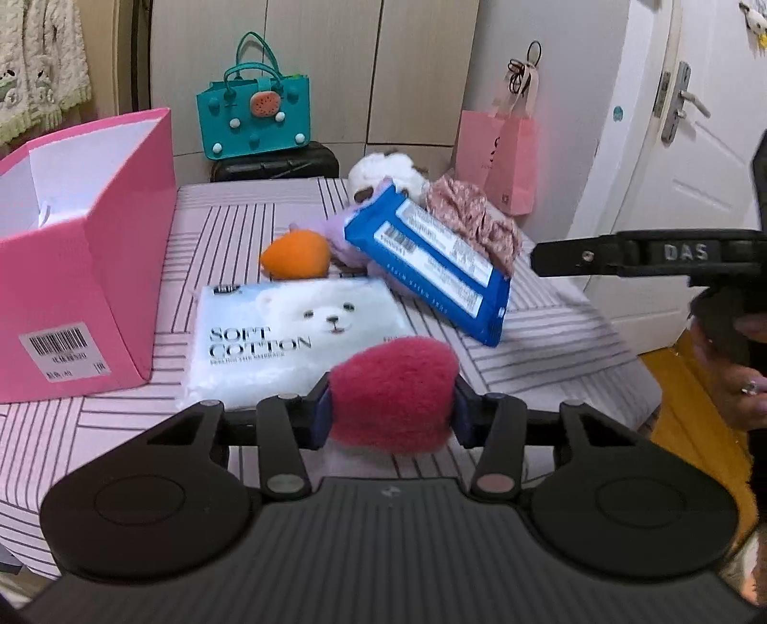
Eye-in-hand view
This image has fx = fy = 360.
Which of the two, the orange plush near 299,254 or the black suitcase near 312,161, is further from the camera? The black suitcase.
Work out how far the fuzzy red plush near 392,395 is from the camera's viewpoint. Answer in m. 0.128 meters.
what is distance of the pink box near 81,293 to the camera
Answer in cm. 11.9 centimeters.
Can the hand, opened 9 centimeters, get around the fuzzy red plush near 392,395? Yes.
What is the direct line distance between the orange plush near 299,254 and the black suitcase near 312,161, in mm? 760 millimeters.
